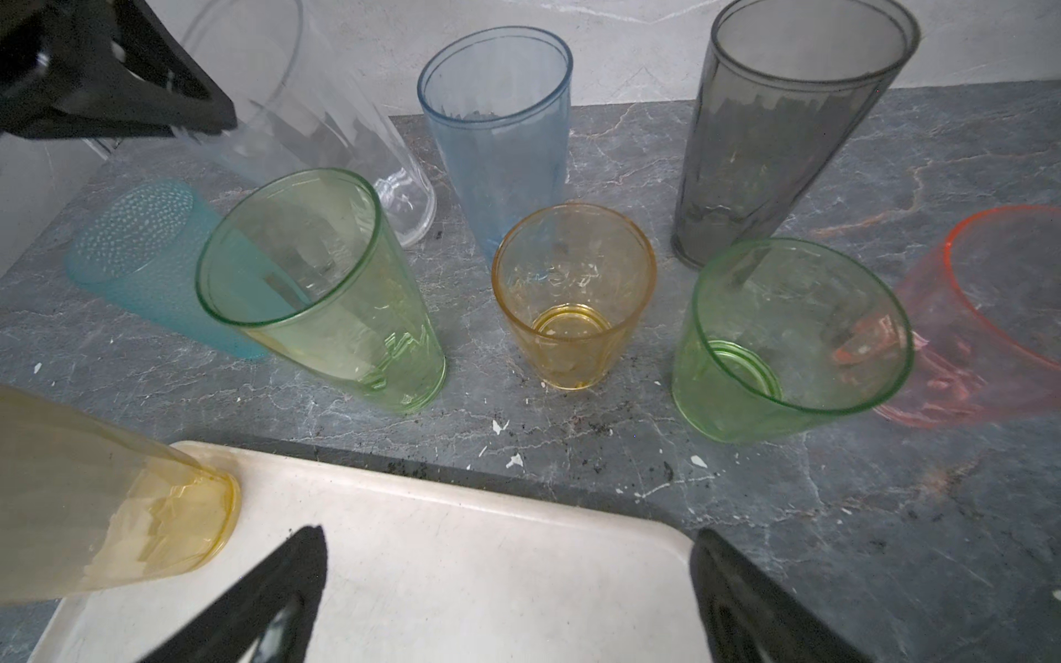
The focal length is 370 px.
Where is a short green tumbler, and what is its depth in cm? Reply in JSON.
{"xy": [282, 286], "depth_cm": 19.0}
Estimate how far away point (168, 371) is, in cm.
31.6
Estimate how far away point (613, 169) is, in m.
0.347
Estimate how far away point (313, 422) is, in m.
0.273
